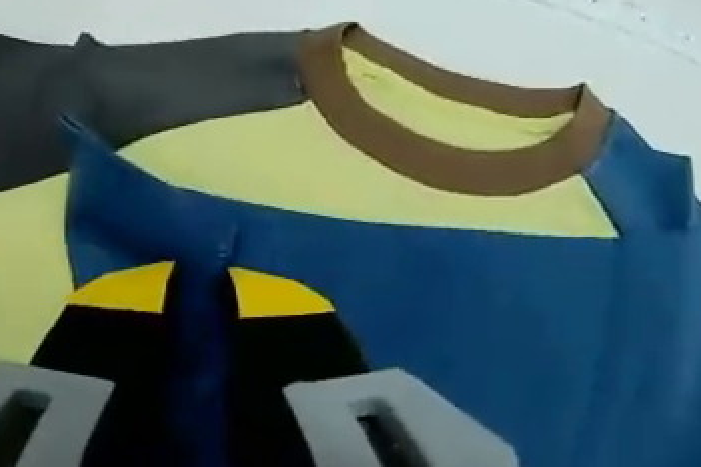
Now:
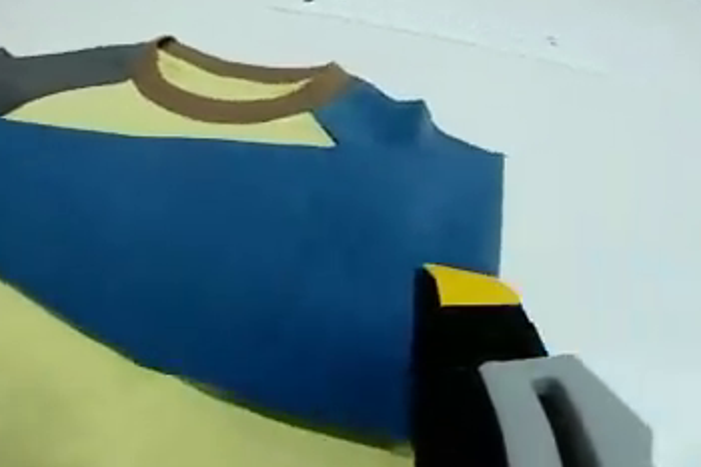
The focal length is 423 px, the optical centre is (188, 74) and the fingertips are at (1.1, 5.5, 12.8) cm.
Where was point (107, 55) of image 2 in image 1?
[255, 49]
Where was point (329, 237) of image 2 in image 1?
[638, 397]
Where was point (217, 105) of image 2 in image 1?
[452, 158]
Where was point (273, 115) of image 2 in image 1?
[535, 181]
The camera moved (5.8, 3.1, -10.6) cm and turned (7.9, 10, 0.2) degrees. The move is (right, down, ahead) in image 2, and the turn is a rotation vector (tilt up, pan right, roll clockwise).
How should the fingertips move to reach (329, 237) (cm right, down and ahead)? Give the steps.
In image 1: (638, 397)
Lens distortion: too large to triangulate
Estimated depth ≈ 15.8 cm
Right of the camera ≈ 5.8 cm
Down from the camera ≈ 6.7 cm
Offset = (right, down, depth) - fingertips = (5.8, 6.7, 15.8) - (1.1, 5.5, 12.8) = (4.7, 1.2, 3.0) cm
Is that point where the fingertips would close? no
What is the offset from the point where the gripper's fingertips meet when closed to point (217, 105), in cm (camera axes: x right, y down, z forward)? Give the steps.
In image 1: (452, 158)
Lens distortion: too large to triangulate
Estimated depth ≈ 24.3 cm
Right of the camera = (x - centre x) * depth / focal length = (217 - 188) * 24.3 / 423 = 1.7 cm
Down from the camera = (y - centre y) * depth / focal length = (105 - 74) * 24.3 / 423 = 1.8 cm
Offset = (right, down, depth) - fingertips = (1.7, 1.8, 24.3) - (1.1, 5.5, 12.8) = (0.6, -3.7, 11.5) cm
Is that point where the fingertips would close? no
